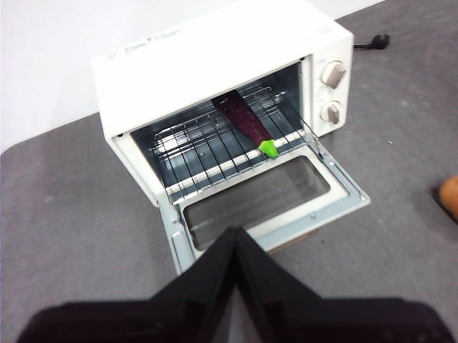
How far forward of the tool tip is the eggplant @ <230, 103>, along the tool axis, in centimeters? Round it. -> Close to 42 centimeters.
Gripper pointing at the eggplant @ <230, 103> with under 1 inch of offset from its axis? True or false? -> true
